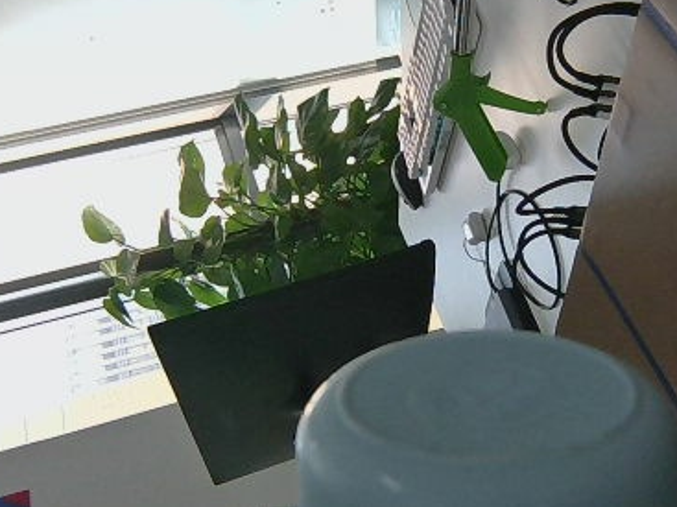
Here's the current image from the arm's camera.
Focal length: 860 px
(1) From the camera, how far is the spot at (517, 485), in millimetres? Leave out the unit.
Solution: 103
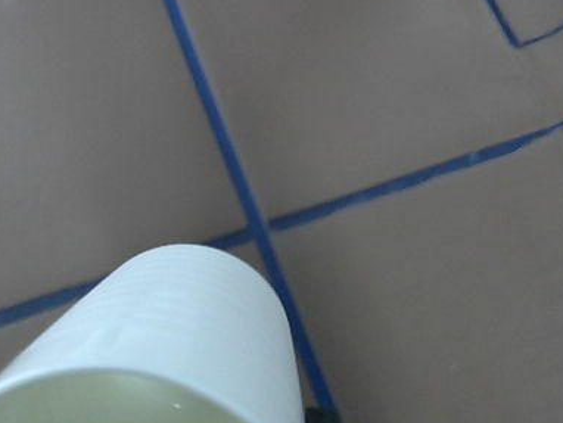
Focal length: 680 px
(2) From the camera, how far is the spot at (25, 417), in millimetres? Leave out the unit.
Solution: 159
